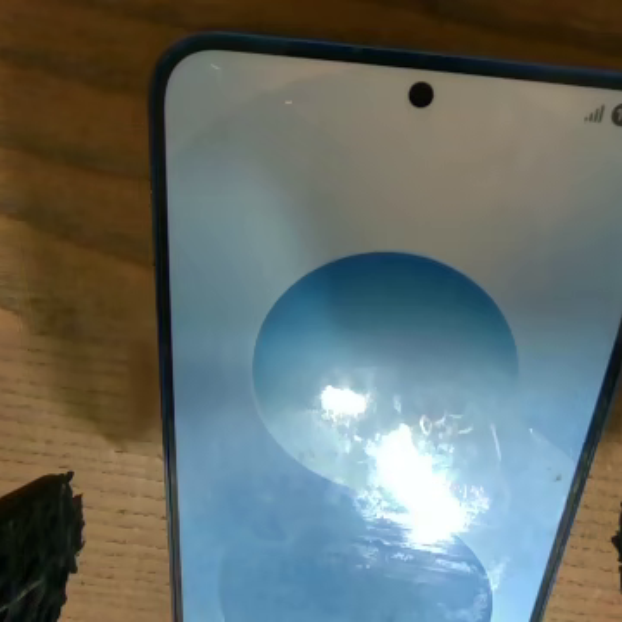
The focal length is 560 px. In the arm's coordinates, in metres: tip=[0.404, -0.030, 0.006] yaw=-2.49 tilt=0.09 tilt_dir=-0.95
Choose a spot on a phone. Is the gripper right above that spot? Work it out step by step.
Phone: pixel (412, 199)
Where the gripper would land: (348, 484)
Offset right in the image ≈ 0.009 m
Offset up in the image ≈ 0.051 m
Image right, in the arm's axes = (cos(yaw), sin(yaw)) = (cos(-2.49), sin(-2.49)) = (-0.795, -0.606)
Image up, in the arm's axes = (-sin(yaw), cos(yaw)) = (0.606, -0.795)
Move = offset right × image right + offset up × image up = 0.009 × (-0.795, -0.606) + 0.051 × (0.606, -0.795) = (0.024, -0.046) m
Target = tip + move = (0.404, -0.030) + (0.024, -0.046) = (0.428, -0.076) m
Length of the move = √(0.024² + (-0.046)²) = 0.052 m
Lined up (within 0.02 m)? 0.052 ≥ 0.02, so no
